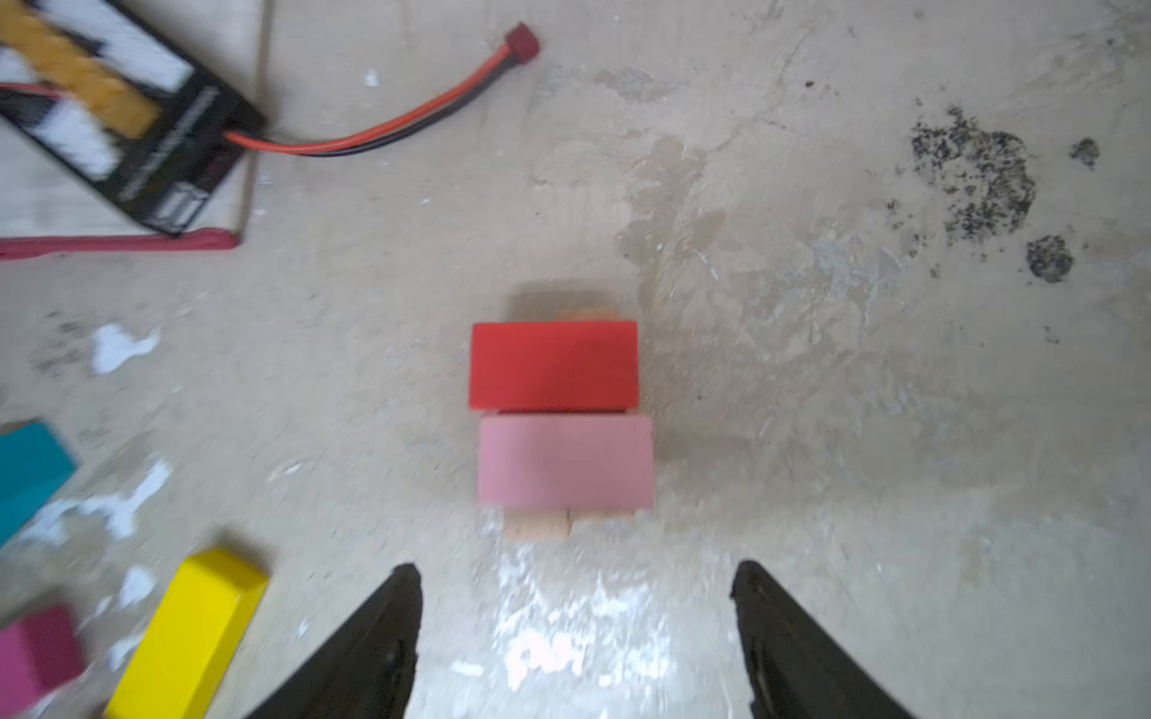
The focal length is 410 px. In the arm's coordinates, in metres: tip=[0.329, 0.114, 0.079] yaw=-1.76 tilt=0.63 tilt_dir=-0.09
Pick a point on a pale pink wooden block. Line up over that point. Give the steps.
Pale pink wooden block: pixel (553, 460)
Spot straight below the gripper: (583, 520)
Offset right in the picture ≈ -0.009 m
Offset up in the picture ≈ 0.024 m
Picture right, in the arm's axes = (cos(yaw), sin(yaw)) = (cos(-1.76), sin(-1.76)) = (-0.188, -0.982)
Picture up, in the arm's axes = (-sin(yaw), cos(yaw)) = (0.982, -0.188)
Move = offset right * picture right + offset up * picture up = -0.009 * (-0.188, -0.982) + 0.024 * (0.982, -0.188) = (0.025, 0.004) m
Target = tip + move = (0.329, 0.114) + (0.025, 0.004) = (0.354, 0.118) m
Length of the move = sqrt(0.025^2 + 0.004^2) = 0.025 m
Already lined up (within 0.02 m)? 0.025 >= 0.02, so no
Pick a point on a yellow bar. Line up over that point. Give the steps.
Yellow bar: pixel (174, 675)
Spot straight below the gripper: (583, 520)
Offset right in the picture ≈ -0.152 m
Offset up in the picture ≈ -0.050 m
Picture right, in the arm's axes = (cos(yaw), sin(yaw)) = (cos(-1.76), sin(-1.76)) = (-0.188, -0.982)
Picture up, in the arm's axes = (-sin(yaw), cos(yaw)) = (0.982, -0.188)
Move = offset right * picture right + offset up * picture up = -0.152 * (-0.188, -0.982) + (-0.050) * (0.982, -0.188) = (-0.021, 0.159) m
Target = tip + move = (0.329, 0.114) + (-0.021, 0.159) = (0.308, 0.273) m
Length of the move = sqrt((-0.021)^2 + 0.159^2) = 0.160 m
Already lined up (within 0.02 m)? 0.160 >= 0.02, so no
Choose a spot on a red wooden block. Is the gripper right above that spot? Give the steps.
Red wooden block: pixel (541, 365)
Spot straight below the gripper: (583, 520)
Offset right in the picture ≈ -0.012 m
Offset up in the picture ≈ 0.055 m
Picture right, in the arm's axes = (cos(yaw), sin(yaw)) = (cos(-1.76), sin(-1.76)) = (-0.188, -0.982)
Picture up, in the arm's axes = (-sin(yaw), cos(yaw)) = (0.982, -0.188)
Move = offset right * picture right + offset up * picture up = -0.012 * (-0.188, -0.982) + 0.055 * (0.982, -0.188) = (0.056, 0.001) m
Target = tip + move = (0.329, 0.114) + (0.056, 0.001) = (0.385, 0.115) m
Length of the move = sqrt(0.056^2 + 0.001^2) = 0.056 m
Lined up (within 0.02 m)? 0.056 >= 0.02, so no
